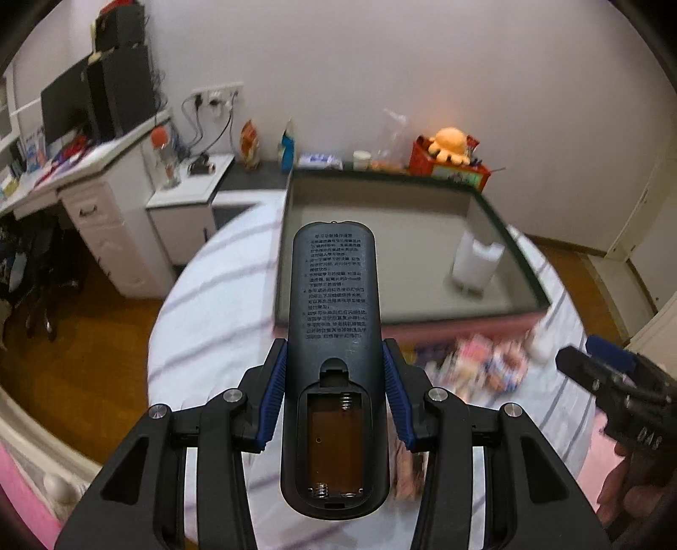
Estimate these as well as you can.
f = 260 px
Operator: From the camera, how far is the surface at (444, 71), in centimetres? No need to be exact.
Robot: 78
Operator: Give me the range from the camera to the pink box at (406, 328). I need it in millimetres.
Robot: 198
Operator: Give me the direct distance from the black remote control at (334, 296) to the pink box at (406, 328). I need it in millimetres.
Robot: 99
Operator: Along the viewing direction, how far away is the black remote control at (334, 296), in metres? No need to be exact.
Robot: 0.12
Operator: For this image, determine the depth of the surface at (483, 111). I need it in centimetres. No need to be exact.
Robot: 90
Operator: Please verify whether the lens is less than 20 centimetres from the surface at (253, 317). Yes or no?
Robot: no
